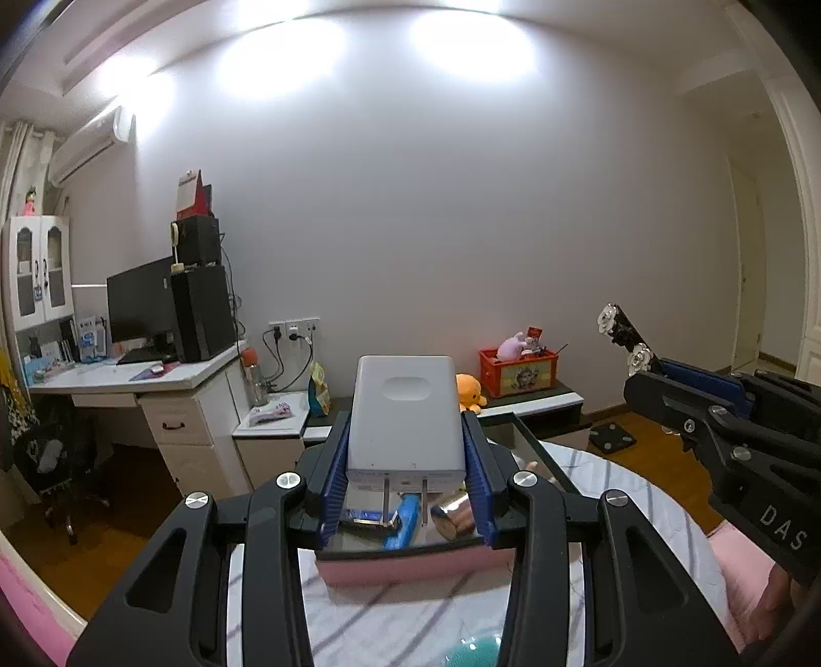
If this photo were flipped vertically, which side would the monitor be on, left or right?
left
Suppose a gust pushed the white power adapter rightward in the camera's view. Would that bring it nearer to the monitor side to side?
no
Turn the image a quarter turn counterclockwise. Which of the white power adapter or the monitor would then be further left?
the monitor
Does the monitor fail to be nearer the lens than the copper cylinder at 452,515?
yes
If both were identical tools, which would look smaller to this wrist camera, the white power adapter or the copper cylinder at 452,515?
the copper cylinder
